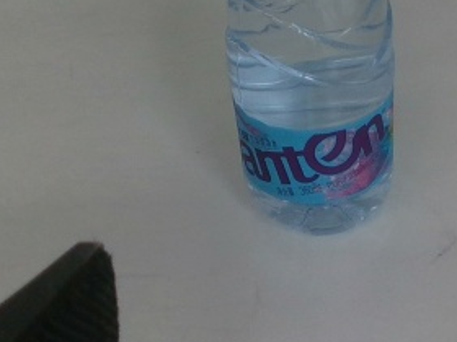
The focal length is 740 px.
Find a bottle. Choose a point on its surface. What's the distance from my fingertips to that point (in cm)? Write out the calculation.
Where the fingertips would meet: pixel (326, 292), depth ≈ 11.9 cm
Bottle: pixel (309, 8), depth ≈ 25.5 cm
Ahead = object depth - fingertip depth = 25.5 - 11.9 = 13.6 cm
Right of the fingertips ≈ 0.2 cm
Down from the fingertips ≈ -6.2 cm
Total distance = sqrt(ahead^2 + right^2 + down^2) = sqrt(13.6^2 + 0.2^2 + (-6.2)^2) = 14.9 cm
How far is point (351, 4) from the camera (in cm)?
25.7
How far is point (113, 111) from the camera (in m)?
0.405
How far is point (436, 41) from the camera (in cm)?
44.0
